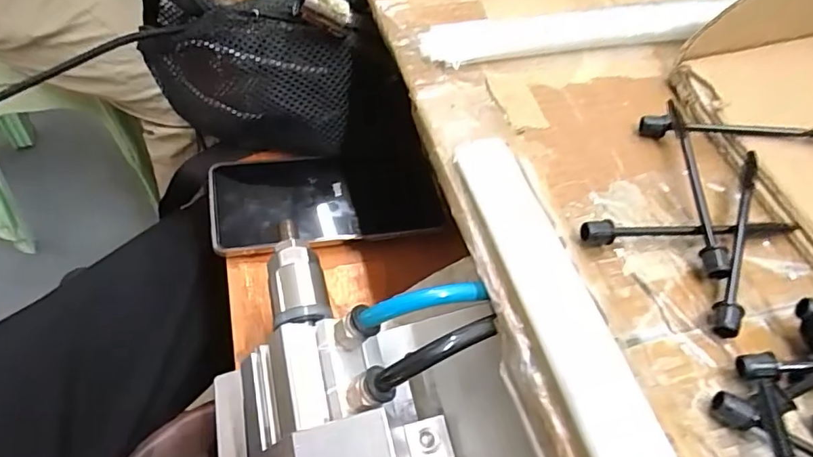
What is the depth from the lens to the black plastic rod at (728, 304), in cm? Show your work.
Edge pixels: (746, 153), (727, 339)
Actual span across the view ≈ 8.2 cm
Span in the image = √((746 − 727)² + (339 − 153)²) = 187 px
Focal length ≈ 520 px
Distance from the camera = focal length × actual span / span in the image = 520 × 8.2 / 187 = 22.8 cm
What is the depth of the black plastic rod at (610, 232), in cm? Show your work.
Edge pixels: (580, 232), (791, 232)
Actual span across the view ≈ 9.3 cm
Span in the image = 791 − 580 = 211 px
Distance from the camera = focal length × actual span / span in the image = 520 × 9.3 / 211 = 22.9 cm
